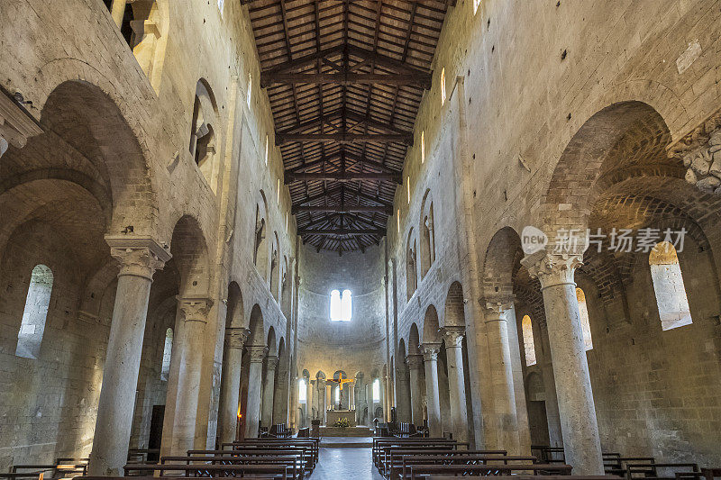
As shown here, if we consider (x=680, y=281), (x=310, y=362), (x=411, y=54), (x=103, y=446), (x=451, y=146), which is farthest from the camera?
(x=310, y=362)

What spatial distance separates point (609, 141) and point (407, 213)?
54.3ft

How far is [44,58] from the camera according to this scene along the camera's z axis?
209 inches

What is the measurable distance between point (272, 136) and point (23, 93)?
17343 millimetres

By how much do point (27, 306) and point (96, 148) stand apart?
570cm

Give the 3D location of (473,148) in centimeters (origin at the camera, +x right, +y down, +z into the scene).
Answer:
(311, -253, 1330)

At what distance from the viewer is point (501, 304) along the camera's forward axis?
12.0 metres

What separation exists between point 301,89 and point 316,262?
17645 mm

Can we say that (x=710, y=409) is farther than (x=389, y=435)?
No

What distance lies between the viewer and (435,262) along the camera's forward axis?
17.1 meters

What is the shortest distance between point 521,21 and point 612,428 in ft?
36.7

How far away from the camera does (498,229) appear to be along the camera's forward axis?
1099 centimetres

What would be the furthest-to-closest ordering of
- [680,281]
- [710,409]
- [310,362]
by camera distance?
1. [310,362]
2. [680,281]
3. [710,409]

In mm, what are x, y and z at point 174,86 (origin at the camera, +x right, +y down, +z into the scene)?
(-3696, -3060, 9594)

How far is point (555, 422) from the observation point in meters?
17.3

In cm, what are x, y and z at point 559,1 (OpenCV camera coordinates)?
(339, -408, 825)

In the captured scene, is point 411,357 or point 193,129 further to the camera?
point 411,357

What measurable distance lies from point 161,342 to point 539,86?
15.9 metres

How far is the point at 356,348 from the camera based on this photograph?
35062 millimetres

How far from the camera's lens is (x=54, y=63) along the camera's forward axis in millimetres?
5484

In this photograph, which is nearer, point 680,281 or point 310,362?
point 680,281

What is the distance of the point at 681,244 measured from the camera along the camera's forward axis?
37.3ft

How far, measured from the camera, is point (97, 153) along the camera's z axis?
359 inches
